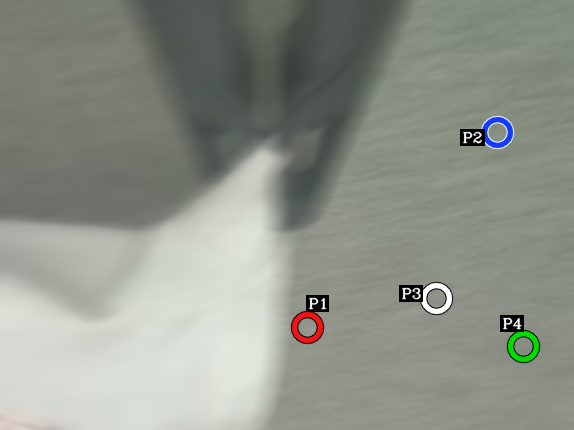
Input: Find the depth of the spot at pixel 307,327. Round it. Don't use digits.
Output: seventeen centimetres
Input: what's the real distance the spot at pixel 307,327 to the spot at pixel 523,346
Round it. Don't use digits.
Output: six centimetres
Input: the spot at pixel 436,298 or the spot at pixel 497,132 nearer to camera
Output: the spot at pixel 497,132
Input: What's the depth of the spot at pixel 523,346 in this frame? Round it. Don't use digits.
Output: eighteen centimetres
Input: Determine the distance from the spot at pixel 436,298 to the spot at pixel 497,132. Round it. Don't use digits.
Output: five centimetres
